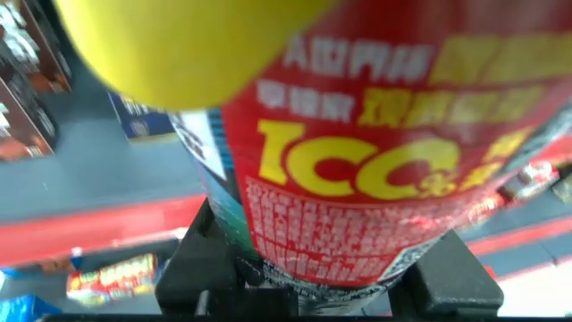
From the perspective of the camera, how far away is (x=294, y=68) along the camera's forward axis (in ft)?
0.11

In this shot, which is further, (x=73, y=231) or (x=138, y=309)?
(x=138, y=309)

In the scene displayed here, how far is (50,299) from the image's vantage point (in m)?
0.54

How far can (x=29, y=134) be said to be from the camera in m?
0.27

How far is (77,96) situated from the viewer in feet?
1.17

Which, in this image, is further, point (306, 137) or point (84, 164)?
point (84, 164)

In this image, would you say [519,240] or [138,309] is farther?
[519,240]

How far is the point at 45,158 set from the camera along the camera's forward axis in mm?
289

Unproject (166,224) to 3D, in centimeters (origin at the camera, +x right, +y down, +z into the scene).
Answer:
(-11.7, 5.8, 27.9)

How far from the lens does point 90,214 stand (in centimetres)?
25.5

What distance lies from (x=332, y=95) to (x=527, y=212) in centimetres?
103.0

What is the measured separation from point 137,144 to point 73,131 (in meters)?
0.07

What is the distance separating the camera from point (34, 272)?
0.56 metres

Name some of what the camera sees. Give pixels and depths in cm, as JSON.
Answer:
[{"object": "red can", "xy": [375, 153], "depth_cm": 3.8}]

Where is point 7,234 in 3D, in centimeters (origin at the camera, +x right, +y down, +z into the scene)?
(-23.2, 5.9, 23.7)

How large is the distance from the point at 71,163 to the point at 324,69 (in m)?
0.34

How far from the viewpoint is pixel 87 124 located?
1.066 ft

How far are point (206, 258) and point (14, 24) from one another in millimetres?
375
